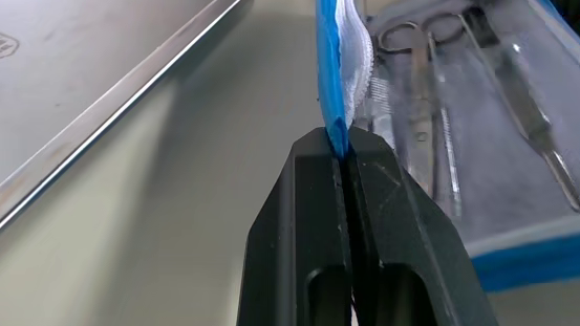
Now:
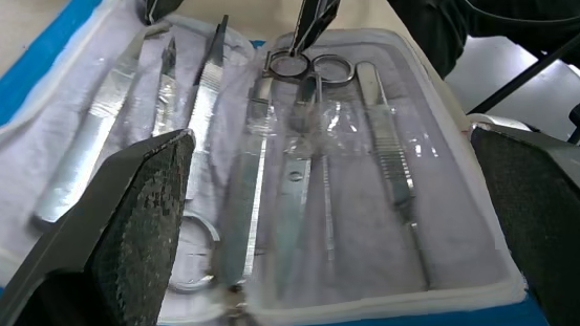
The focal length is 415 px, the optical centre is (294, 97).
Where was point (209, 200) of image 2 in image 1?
hidden
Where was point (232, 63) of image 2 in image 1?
hidden
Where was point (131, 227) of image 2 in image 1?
on the gripper
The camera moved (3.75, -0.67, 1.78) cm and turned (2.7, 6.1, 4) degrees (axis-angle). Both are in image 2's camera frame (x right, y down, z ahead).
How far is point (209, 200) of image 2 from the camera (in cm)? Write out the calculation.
Match in image 1: hidden, so can't triangulate
Depth ≈ 14.5 cm
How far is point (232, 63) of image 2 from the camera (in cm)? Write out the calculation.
Match in image 1: hidden, so can't triangulate
Depth ≈ 21.0 cm
